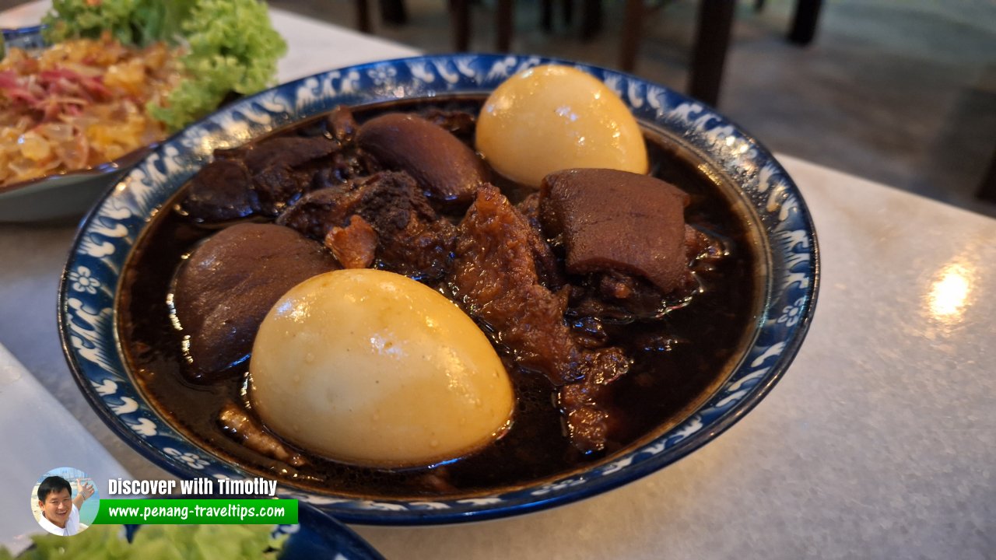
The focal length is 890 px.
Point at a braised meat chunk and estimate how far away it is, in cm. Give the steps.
Position in the image: (530, 313)
Opposite edges: (468, 211), (604, 445)
Size in pixels = √((604 - 468)² + (445 - 211)²) = 271 px
Real size ≈ 6.4 cm
Distance = focal length × real size / size in pixels = 890 × 6.4 / 271 = 21.0 cm
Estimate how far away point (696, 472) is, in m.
0.196
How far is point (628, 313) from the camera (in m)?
0.216
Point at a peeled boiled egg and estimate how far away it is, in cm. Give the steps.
Position in the image: (377, 372)
Opposite edges: (255, 343), (512, 403)
Size in pixels = √((512 - 255)² + (403 - 343)²) = 264 px
Real size ≈ 5.4 cm
Distance = focal length × real size / size in pixels = 890 × 5.4 / 264 = 18.2 cm
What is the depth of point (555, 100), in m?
0.256
